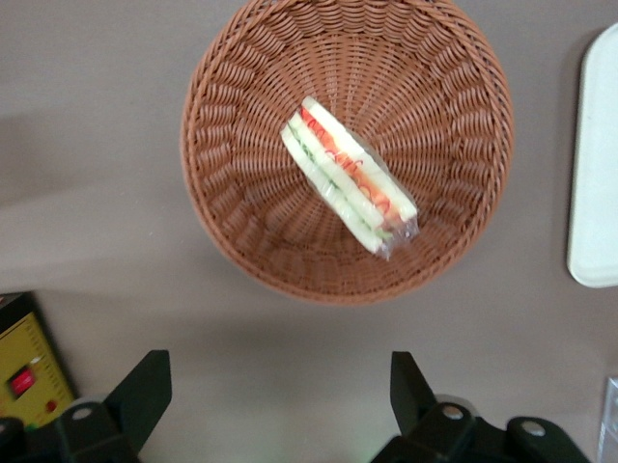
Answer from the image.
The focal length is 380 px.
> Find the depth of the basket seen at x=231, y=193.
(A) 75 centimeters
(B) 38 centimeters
(B)
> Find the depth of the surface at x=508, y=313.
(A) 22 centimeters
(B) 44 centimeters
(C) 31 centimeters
(B)
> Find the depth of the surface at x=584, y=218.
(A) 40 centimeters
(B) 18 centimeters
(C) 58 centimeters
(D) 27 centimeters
(A)
